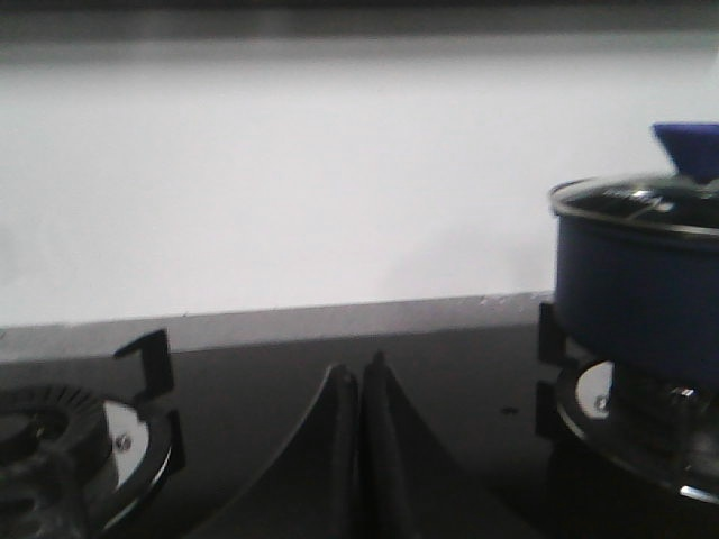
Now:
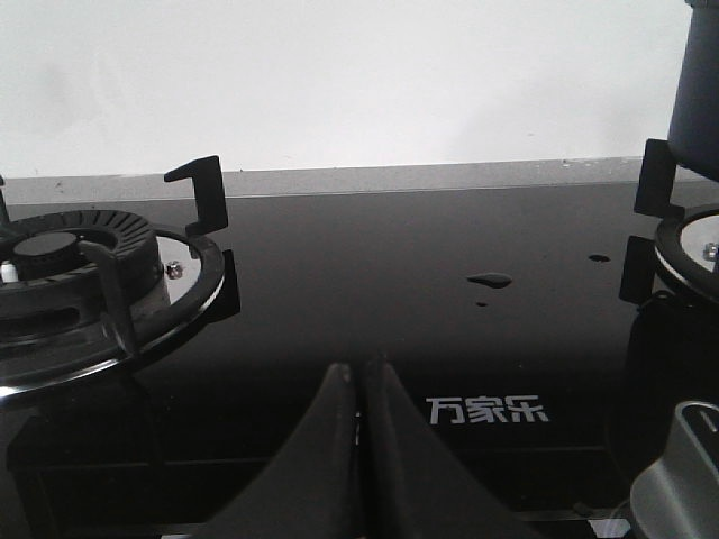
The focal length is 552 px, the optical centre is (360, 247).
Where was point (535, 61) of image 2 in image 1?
[450, 214]
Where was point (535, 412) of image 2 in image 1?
out of view
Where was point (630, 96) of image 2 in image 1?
[533, 241]
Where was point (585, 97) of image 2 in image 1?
[495, 242]
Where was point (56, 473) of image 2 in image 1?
out of view
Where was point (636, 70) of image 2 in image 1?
[535, 220]
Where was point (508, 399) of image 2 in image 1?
out of view
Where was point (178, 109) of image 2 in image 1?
[126, 261]
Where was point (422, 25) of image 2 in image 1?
[352, 186]
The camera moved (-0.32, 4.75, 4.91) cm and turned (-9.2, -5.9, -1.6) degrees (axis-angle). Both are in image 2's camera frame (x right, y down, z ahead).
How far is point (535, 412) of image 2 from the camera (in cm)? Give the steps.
In image 1: out of view, so can't triangulate
Estimated depth ~ 22.5 cm
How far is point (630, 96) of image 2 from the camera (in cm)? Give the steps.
In image 1: (533, 241)
Lens distortion: small
Corrected for the turn = (533, 241) rotated by (9.2, 5.9, 1.6) degrees = (602, 155)
Parallax in y = 155 - 96 = 59 px
Pixels from centre = 155 - 247 = -92 px
Depth = (focal length * move down - pixels from centre * move ahead) / parallax = (552 * 4.75 - (-92) * 4.91) / 59 = (2622 - (-451.72)) / 59 = 3073.72 / 59 = 52.1 cm
